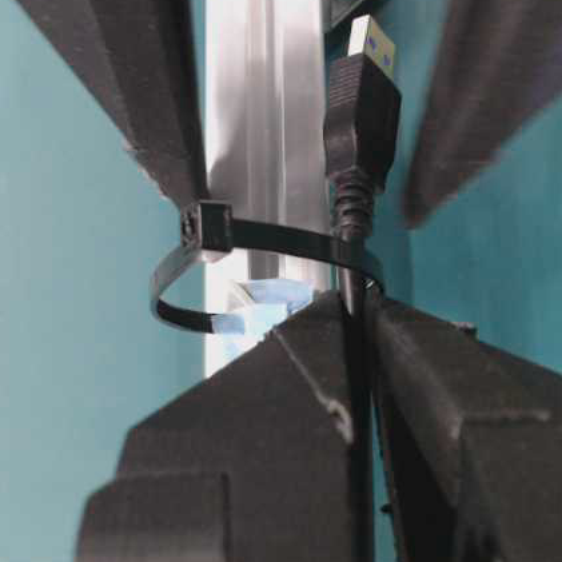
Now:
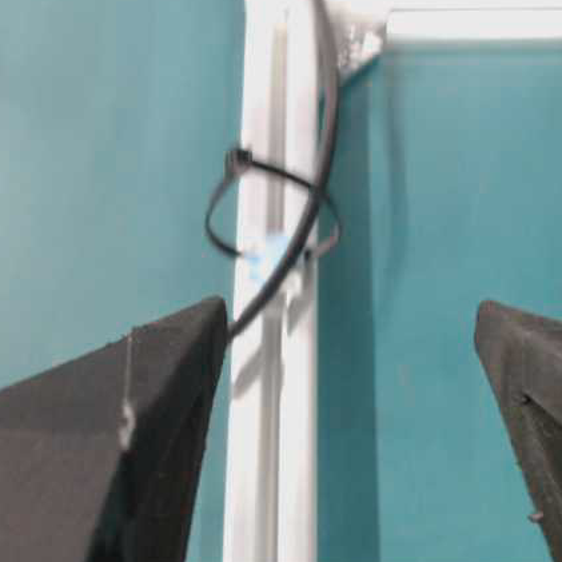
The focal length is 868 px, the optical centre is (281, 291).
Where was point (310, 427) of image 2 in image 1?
out of view
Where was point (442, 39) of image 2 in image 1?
out of view
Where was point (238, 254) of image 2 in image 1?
[207, 326]
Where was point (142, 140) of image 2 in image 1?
[67, 105]
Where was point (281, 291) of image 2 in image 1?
hidden
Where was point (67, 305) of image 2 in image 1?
out of view
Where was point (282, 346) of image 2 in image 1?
hidden
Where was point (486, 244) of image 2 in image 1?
out of view
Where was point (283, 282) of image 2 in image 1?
hidden
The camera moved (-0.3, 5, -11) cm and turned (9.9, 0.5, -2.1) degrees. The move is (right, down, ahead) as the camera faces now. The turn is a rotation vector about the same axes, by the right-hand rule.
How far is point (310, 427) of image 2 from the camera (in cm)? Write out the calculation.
Same point in image 1: out of view, so can't triangulate
Depth by eye ≈ 28.8 cm
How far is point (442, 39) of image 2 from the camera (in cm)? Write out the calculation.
Same point in image 1: out of view, so can't triangulate
Depth by eye ≈ 37.5 cm
